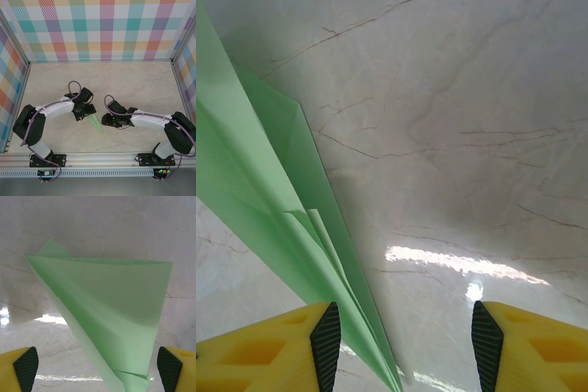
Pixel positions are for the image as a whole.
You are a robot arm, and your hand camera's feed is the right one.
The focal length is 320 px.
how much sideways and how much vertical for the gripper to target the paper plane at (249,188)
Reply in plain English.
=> You'd go 75 mm to the left and 8 mm up.
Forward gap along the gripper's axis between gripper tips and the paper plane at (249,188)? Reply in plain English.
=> Looks like 73 mm.
